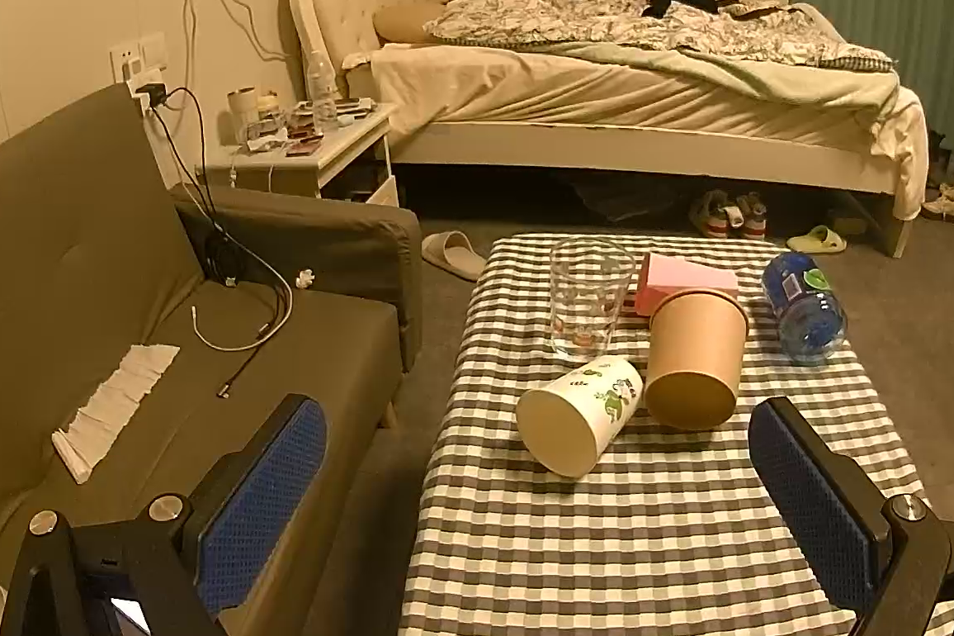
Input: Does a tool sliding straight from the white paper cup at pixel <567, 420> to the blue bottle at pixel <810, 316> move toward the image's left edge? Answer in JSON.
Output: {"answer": "no"}
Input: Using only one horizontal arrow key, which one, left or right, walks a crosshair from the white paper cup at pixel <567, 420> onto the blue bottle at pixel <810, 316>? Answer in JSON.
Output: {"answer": "right"}
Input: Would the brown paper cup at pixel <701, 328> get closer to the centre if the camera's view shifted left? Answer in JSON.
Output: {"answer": "no"}
